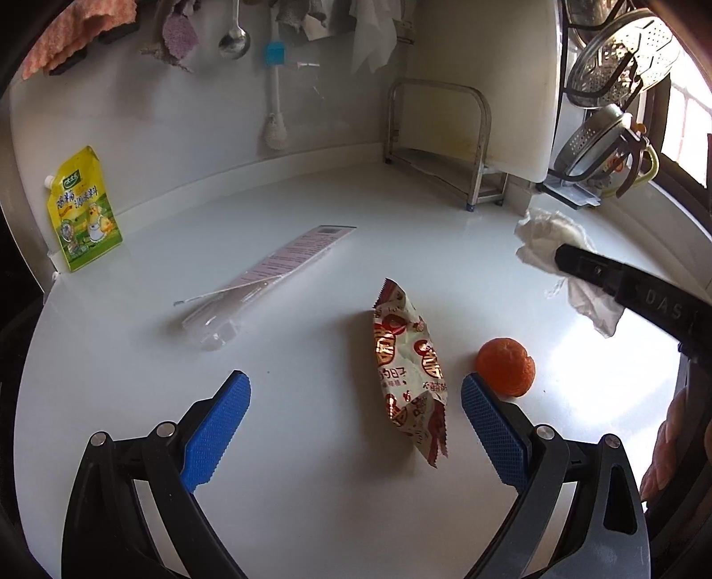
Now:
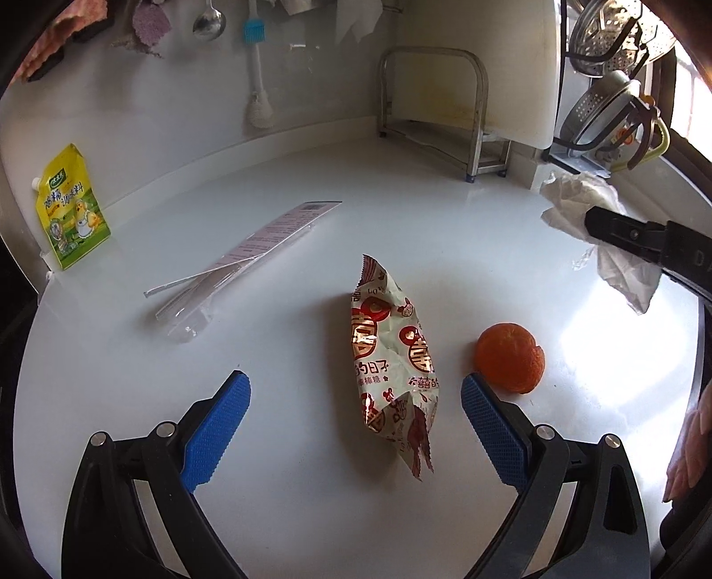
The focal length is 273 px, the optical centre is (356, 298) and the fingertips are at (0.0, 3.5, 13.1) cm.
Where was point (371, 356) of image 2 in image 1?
[392, 364]
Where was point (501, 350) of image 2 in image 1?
[498, 359]
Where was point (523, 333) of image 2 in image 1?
[517, 346]
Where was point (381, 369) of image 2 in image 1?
[400, 375]
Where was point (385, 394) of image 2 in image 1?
[404, 395]
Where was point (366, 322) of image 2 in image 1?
[387, 335]
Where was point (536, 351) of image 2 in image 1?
[528, 360]
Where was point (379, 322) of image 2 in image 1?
[397, 335]
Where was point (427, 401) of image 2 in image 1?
[439, 401]
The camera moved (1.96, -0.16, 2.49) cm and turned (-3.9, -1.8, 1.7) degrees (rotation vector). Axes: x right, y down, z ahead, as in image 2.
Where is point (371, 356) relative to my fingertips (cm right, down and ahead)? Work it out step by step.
Same point in image 1: (392, 364)
Lens distortion: small
Without the rotation = (392, 364) rotated by (3.9, 1.8, -1.7) degrees = (402, 344)
Shift in x = 402 - 371 = 31 px
Pixels from centre = 402 - 356 = 46 px
Depth = (focal length · move right - pixels from centre · move ahead) / shift = (273 · 1.96 - 46 · 2.49) / 31 = (535.08 - 114.54) / 31 = 420.54 / 31 = 13.6 cm
Right of the camera = (x - centre x) · depth / focal length = (371 - 356) · 13.6 / 273 = 0.7 cm
Down from the camera = (y - centre y) · depth / focal length = (356 - 298) · 13.6 / 273 = 2.9 cm
From the fingertips = (right, down, depth) - fingertips = (0.7, 2.9, 13.6) - (0.0, 3.5, 13.1) = (0.7, -0.6, 0.5) cm
If I closed now, would that point be between the fingertips? maybe
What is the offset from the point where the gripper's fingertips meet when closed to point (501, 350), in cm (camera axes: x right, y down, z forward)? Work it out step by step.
Same point in image 1: (498, 359)
Lens distortion: too large to triangulate
Estimated depth ≈ 12.9 cm
Right of the camera ≈ 7.8 cm
Down from the camera ≈ 2.8 cm
From the fingertips = (right, down, depth) - fingertips = (7.8, 2.8, 12.9) - (0.0, 3.5, 13.1) = (7.8, -0.7, -0.2) cm
If I closed now, would that point be between the fingertips? no
